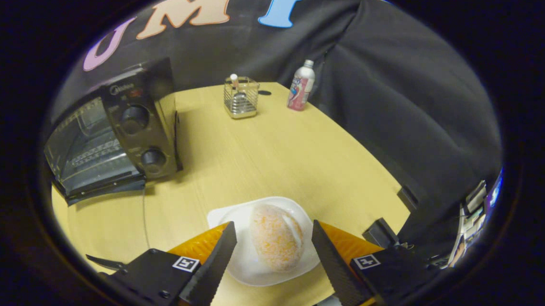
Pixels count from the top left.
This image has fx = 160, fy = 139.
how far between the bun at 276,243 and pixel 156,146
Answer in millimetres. ~200 mm
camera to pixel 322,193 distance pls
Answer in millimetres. ~269 mm
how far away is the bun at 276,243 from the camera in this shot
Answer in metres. ~0.142 m
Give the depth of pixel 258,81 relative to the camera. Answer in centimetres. ~68.6 cm
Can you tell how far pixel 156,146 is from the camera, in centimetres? ~16.3 cm
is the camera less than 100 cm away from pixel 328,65 yes
